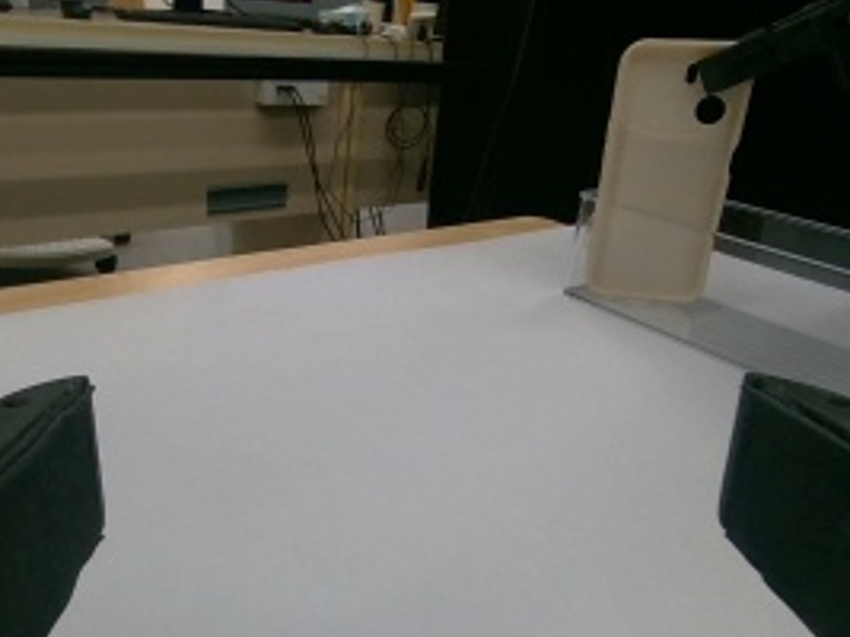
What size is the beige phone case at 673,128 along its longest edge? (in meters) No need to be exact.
0.17 meters

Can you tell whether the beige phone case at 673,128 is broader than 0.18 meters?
no

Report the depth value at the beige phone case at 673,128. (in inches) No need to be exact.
18 inches

